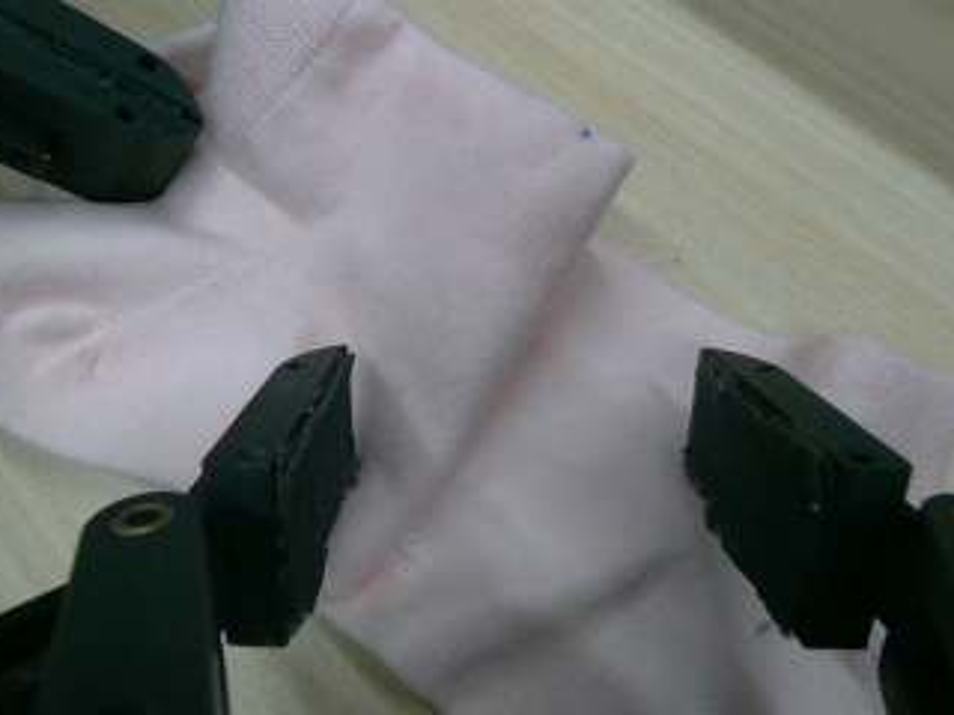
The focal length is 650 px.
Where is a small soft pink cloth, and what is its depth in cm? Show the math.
Position in the image: (377, 213)
Opposite edges: (324, 613), (622, 150)
Span in pixels = √((622 - 324)² + (613 - 150)²) = 551 px
True span ≈ 8.5 cm
Depth = focal length × true span / span in pixels = 650 × 8.5 / 551 = 10.0 cm
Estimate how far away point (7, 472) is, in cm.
11.3
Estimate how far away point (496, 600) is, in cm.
10.4
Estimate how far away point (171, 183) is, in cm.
11.2
